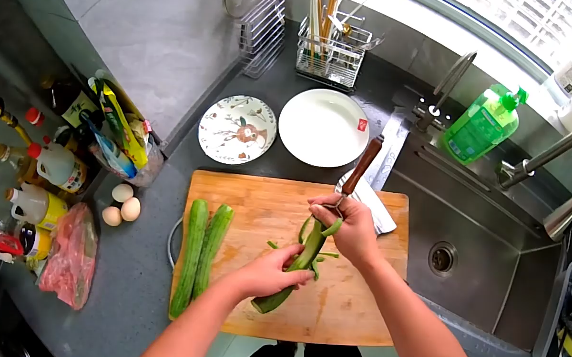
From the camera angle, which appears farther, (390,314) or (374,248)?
(374,248)

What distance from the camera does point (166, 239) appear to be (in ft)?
1.930

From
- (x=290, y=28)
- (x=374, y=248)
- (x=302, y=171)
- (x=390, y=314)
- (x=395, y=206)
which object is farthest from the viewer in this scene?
(x=290, y=28)

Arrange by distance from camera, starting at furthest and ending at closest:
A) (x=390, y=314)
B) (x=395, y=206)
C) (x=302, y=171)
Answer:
(x=302, y=171), (x=395, y=206), (x=390, y=314)

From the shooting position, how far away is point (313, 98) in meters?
0.662

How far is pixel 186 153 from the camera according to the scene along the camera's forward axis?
0.666 m

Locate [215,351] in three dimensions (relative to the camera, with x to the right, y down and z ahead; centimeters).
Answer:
(-33.4, 79.5, 116.1)

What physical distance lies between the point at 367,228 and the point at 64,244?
2.165 feet

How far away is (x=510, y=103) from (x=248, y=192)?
581mm

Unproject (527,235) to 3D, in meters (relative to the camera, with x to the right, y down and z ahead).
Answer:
(0.884, 0.196, 0.792)

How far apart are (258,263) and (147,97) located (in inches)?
14.49

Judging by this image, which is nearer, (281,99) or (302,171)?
(302,171)

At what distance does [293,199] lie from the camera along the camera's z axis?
61.4 centimetres

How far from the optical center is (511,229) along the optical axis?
2.659ft

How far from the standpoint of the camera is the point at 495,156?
0.678 metres

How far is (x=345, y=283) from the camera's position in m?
0.544

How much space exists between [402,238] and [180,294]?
0.461 meters

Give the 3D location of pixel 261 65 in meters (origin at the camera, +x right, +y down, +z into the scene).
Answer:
(-0.066, -0.303, 0.744)

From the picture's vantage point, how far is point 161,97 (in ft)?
1.790

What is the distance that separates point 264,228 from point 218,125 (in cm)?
26.9

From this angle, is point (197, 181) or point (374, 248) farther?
point (197, 181)

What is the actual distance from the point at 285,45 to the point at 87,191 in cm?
64.2

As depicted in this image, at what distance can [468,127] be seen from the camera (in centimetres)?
57.6
